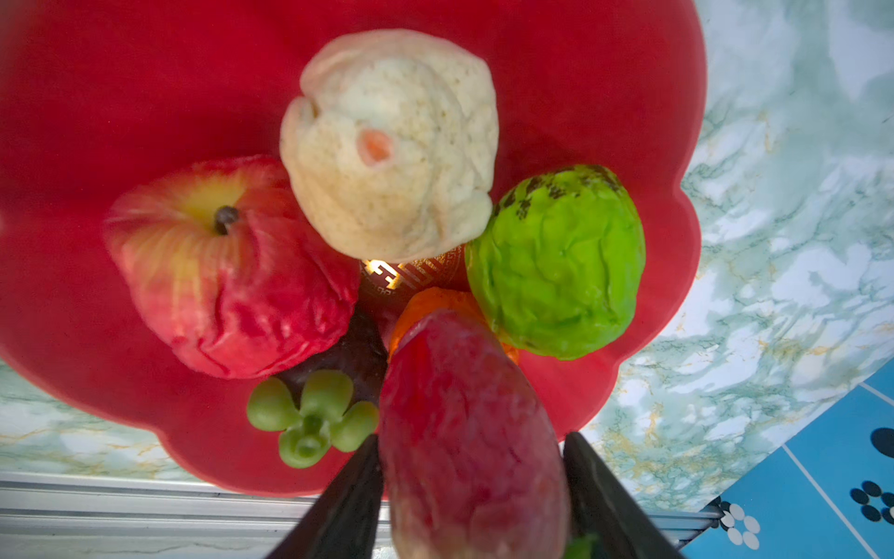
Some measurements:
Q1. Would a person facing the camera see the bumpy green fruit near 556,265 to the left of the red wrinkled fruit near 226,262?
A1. Yes

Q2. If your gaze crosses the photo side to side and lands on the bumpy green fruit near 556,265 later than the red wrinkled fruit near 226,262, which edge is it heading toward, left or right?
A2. Right

